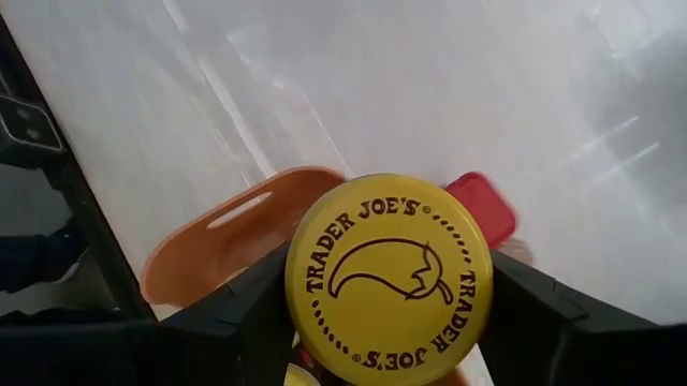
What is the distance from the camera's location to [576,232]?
296 millimetres

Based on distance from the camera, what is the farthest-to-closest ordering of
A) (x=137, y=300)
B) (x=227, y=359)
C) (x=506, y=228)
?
(x=137, y=300) > (x=506, y=228) > (x=227, y=359)

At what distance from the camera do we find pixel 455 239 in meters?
0.082

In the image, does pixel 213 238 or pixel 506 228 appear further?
pixel 213 238

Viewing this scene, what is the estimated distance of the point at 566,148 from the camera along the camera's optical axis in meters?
0.304

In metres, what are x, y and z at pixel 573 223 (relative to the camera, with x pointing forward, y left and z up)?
(0.297, -0.193, -0.025)

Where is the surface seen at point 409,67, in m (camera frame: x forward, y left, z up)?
(0.312, -0.055, 0.114)

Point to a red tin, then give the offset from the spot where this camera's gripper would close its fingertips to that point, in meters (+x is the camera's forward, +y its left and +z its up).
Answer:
[484,206], offset (0.108, -0.074, 0.011)

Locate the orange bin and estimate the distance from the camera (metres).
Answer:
[232,232], 0.259 metres

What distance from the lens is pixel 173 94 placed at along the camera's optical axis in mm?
309

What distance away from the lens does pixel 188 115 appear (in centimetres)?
30.7

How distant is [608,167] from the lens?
30.2cm

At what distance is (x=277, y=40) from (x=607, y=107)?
0.301 meters

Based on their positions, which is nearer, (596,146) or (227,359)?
(227,359)

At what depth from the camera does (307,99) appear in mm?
309

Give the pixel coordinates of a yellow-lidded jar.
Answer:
(389,281)

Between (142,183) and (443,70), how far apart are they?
28.3cm

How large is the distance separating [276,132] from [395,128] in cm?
10.4

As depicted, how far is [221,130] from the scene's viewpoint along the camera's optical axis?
30.6cm

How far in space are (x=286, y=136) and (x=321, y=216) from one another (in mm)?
235
